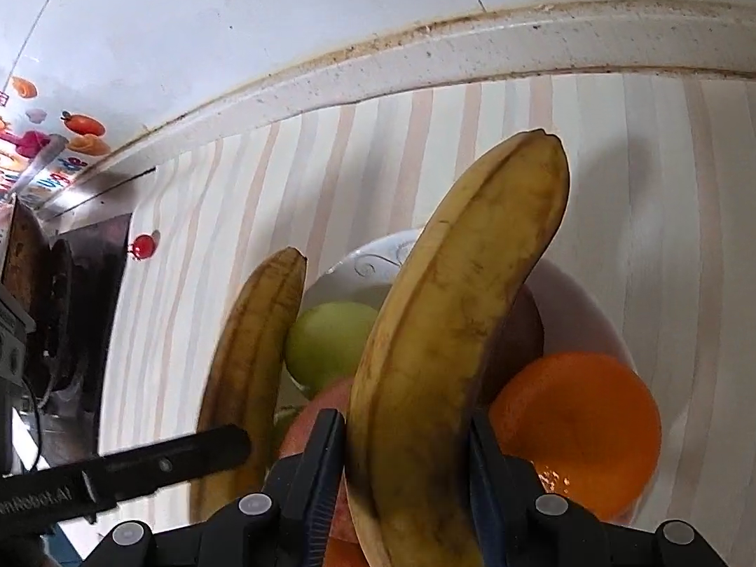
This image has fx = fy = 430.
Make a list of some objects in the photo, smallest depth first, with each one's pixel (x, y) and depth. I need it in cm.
- orange fruit: [589, 427]; 11.8 cm
- green fruit: [324, 345]; 19.3 cm

